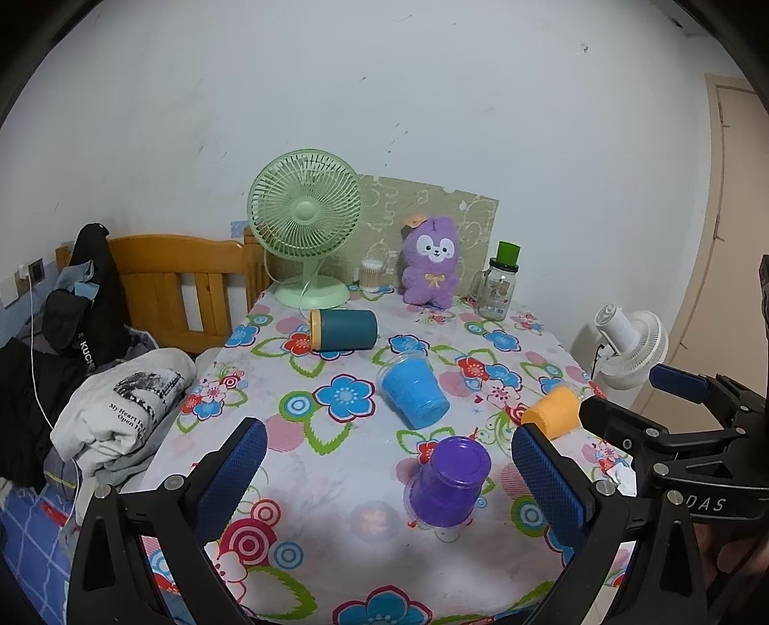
Which appears later when sweeping across the photo from left to right, the green desk fan at x=305, y=226 or the white fan at x=625, y=346?
a: the white fan
b: the green desk fan
a

Splitting the picture with one vertical line so the green lid and the green desk fan at x=305, y=226 land on different sides, which side gets the green desk fan at x=305, y=226: left or right?
a: left
b: right
a

For someone standing in front of the camera and facing it, is the orange cup at x=553, y=412 to their right or left?
a: left
b: right
a

Which direction, left or right from the camera's perspective, does the blue cup at x=415, y=393 travel if someone pushes it directly away from the white fan at x=625, y=346?
a: left
b: right
a

In a camera coordinate system whose z axis points into the scene, would the blue cup at x=415, y=393 sit at a higher z than the green lid?
a: yes
b: no
b

